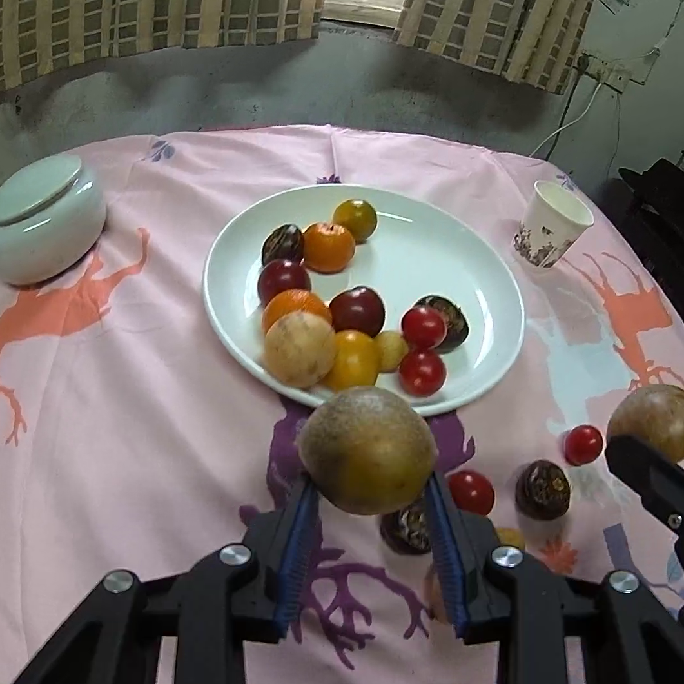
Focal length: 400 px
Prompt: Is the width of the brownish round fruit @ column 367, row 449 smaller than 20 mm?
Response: No

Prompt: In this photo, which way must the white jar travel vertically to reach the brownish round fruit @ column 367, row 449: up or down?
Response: Down

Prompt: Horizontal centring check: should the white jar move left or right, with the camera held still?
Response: Right

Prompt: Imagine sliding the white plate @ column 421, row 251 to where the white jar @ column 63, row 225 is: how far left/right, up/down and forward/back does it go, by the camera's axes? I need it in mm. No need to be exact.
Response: Left by 314 mm, up by 11 mm, back by 116 mm

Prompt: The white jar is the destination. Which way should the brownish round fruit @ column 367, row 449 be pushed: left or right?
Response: Left

